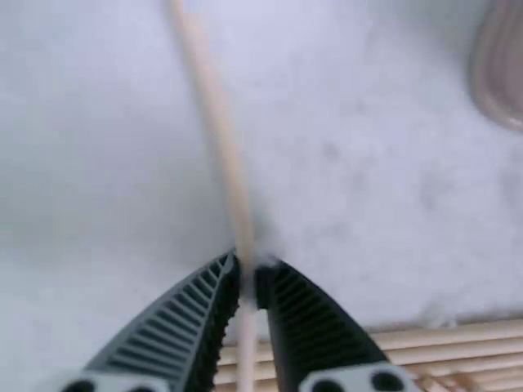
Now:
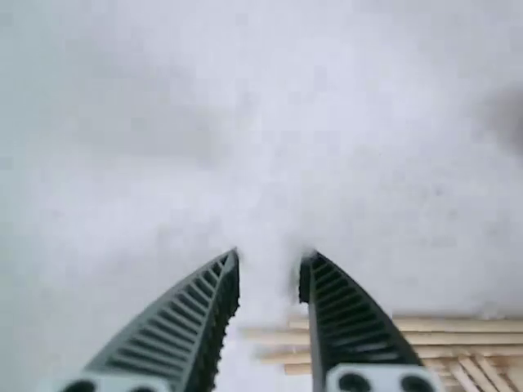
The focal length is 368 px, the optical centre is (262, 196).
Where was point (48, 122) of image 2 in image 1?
out of view
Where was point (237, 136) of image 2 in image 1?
[10, 88]
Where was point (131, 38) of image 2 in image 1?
out of view
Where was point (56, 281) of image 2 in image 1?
out of view
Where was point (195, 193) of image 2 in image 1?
out of view
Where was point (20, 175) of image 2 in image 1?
out of view
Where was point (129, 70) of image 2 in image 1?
out of view
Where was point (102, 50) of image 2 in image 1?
out of view
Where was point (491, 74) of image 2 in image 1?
out of view
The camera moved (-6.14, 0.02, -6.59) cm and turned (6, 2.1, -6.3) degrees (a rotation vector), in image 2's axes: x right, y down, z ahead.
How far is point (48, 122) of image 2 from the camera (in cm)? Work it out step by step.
Same point in image 1: out of view, so can't triangulate
Depth by eye ≈ 17.0 cm
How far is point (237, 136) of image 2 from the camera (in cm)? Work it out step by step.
Same point in image 1: (10, 88)
Lens distortion: small
Corrected for the turn = (10, 88) rotated by (-6, -2.1, 6.3) degrees = (9, 99)
Disparity in x = 9 - 237 = -228 px
Pixels from centre = 9 - 262 = -253 px
Depth = (focal length · move right - pixels from centre · move ahead) / disparity = (368 · (-6.14) - (-253) · (-6.59)) / (-228) = (-2259.52 - 1667.27) / (-228) = -3926.79 / (-228) = 17.2 cm
